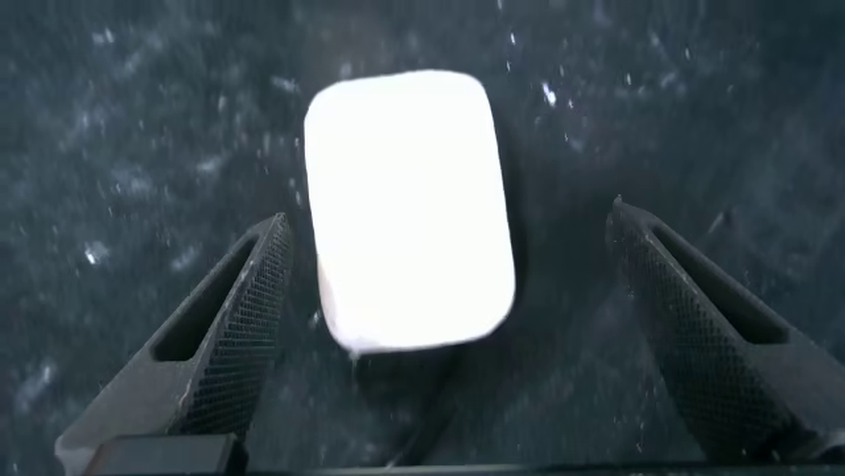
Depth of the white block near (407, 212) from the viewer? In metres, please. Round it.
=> 0.13 metres
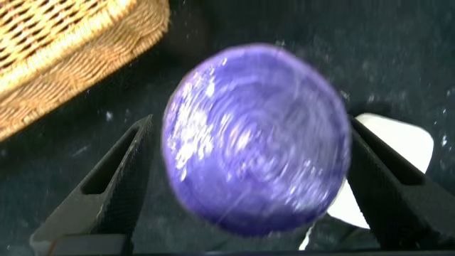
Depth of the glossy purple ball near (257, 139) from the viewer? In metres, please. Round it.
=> 0.07 metres
